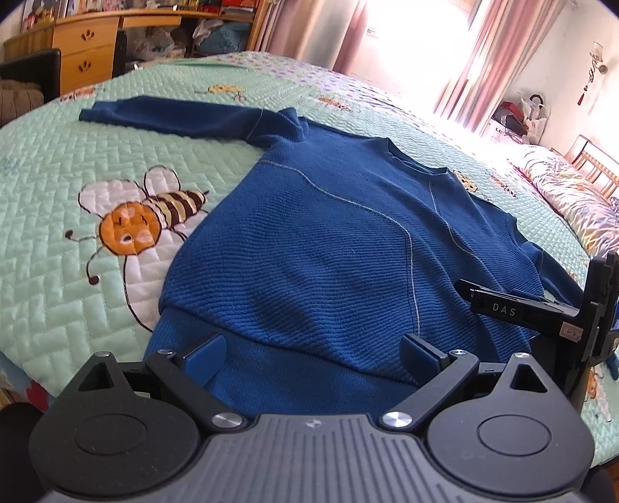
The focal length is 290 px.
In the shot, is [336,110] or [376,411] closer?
[376,411]

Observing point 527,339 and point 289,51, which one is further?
point 289,51

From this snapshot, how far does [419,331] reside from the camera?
0.201 m

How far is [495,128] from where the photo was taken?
1843 mm

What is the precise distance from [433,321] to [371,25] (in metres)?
2.522

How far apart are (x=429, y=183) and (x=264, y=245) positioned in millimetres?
352

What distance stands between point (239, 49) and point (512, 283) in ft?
7.274

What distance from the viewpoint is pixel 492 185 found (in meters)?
0.673

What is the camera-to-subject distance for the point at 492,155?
1.173 metres

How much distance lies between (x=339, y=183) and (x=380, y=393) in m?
0.240

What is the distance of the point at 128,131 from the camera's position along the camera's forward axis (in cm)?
29.6

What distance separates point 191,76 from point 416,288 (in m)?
0.697

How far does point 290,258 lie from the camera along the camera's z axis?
217mm

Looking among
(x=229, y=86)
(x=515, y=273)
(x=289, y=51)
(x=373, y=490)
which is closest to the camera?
(x=373, y=490)

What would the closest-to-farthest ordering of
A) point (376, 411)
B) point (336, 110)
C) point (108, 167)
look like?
1. point (376, 411)
2. point (108, 167)
3. point (336, 110)

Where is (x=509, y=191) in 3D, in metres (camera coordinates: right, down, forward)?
(0.617, -0.236, 0.731)

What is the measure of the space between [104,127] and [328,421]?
1.442 ft

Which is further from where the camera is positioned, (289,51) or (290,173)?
(289,51)

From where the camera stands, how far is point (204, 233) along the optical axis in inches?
7.50

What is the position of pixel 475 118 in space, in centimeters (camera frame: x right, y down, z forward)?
(137.6, -125.8, 193.1)

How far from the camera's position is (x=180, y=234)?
0.666 ft

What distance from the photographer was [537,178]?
107.5 centimetres

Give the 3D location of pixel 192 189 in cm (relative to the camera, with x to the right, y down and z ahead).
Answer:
(-11.5, -7.4, 25.3)
